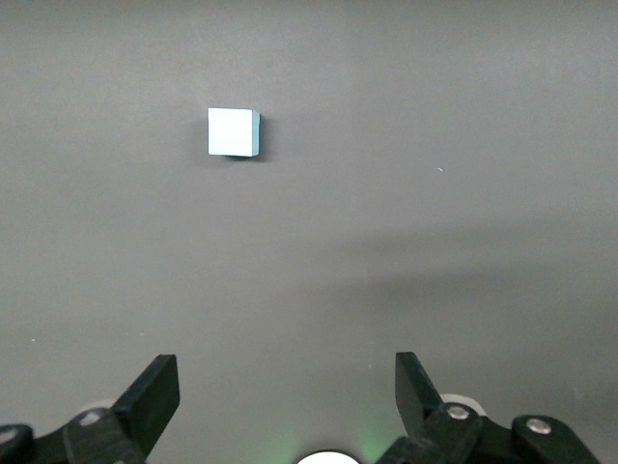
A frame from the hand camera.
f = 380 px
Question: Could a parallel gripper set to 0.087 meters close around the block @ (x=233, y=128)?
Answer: yep

